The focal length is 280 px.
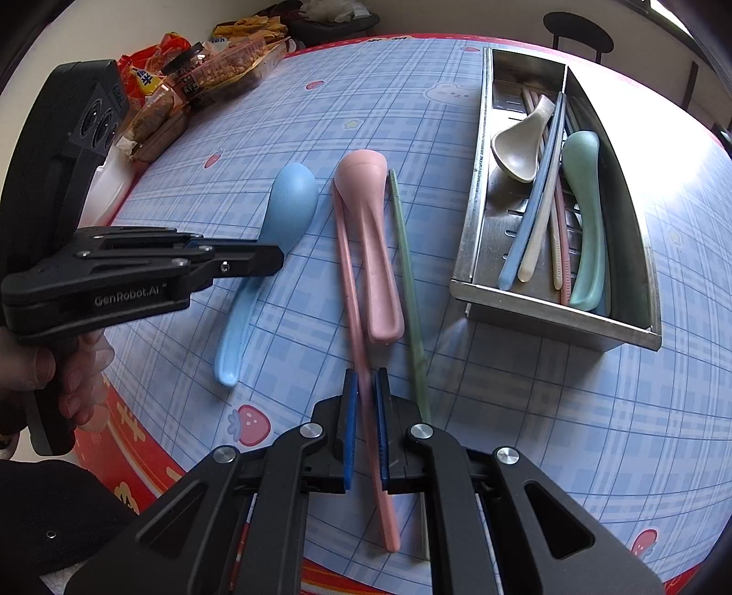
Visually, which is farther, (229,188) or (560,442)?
(229,188)

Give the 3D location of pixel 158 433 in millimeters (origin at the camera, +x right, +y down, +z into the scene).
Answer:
(-153, 96, 151)

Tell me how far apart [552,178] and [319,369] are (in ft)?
0.584

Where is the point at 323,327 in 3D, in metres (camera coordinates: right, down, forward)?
(-0.022, 0.012, 0.148)

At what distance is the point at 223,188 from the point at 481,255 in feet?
0.761

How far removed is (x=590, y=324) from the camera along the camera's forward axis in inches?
3.03

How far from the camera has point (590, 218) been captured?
0.114 metres

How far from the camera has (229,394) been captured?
0.148 m

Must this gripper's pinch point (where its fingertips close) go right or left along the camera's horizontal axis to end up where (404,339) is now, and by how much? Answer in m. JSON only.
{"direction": "right", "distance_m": 0.018}

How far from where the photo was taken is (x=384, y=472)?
6.9cm

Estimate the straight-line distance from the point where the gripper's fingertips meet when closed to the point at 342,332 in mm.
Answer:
29

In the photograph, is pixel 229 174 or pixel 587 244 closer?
pixel 587 244

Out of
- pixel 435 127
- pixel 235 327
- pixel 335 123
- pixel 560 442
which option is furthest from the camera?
pixel 335 123

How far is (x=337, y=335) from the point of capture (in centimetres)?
14.5

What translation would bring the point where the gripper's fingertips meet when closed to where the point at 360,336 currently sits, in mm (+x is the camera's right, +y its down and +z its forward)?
(-3, -21, 8)

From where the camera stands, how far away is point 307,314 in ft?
0.504

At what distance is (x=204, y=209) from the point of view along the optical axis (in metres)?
0.225

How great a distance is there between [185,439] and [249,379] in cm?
7.2

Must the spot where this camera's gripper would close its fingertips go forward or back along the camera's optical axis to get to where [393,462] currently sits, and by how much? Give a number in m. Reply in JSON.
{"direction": "back", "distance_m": 0.059}

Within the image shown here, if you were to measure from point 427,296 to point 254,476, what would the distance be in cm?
11.2

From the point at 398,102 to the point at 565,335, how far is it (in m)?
0.240

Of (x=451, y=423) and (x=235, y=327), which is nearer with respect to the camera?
(x=451, y=423)

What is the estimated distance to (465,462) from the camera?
0.211ft

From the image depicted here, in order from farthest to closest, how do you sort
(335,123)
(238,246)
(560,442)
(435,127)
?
(335,123) → (435,127) → (238,246) → (560,442)

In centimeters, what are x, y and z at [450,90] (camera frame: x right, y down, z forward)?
(8.5, -20.9, 20.7)

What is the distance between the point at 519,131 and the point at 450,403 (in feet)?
0.584

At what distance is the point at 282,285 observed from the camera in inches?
6.52
